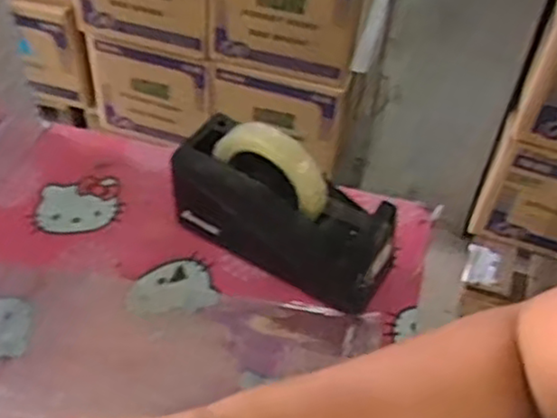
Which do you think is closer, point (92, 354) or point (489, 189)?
point (92, 354)

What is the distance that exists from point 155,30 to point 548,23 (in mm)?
798

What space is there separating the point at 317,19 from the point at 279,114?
0.288 metres

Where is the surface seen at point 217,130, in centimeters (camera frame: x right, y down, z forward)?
(-5.6, -7.2, 63.6)

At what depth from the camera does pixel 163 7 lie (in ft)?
4.735

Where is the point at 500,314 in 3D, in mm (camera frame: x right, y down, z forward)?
(136, 64, 418)

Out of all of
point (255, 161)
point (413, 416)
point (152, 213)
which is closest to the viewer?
point (413, 416)

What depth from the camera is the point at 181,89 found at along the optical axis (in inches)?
63.03

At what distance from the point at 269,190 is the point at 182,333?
0.148 m

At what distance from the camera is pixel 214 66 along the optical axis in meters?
1.523

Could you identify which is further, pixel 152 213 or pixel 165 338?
pixel 152 213

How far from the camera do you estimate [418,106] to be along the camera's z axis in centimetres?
151.1

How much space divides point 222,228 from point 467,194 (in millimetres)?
1135

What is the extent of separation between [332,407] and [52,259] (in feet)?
1.147

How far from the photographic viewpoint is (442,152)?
1589mm

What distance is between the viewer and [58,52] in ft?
5.618

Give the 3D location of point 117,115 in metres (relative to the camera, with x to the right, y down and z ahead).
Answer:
(-0.399, -0.231, 1.711)

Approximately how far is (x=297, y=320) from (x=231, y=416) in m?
0.223

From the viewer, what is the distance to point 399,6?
4.312ft

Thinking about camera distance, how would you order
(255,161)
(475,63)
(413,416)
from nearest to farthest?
1. (413,416)
2. (255,161)
3. (475,63)

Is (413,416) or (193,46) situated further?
(193,46)

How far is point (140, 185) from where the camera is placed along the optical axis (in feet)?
2.319

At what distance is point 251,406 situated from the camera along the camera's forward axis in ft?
1.302
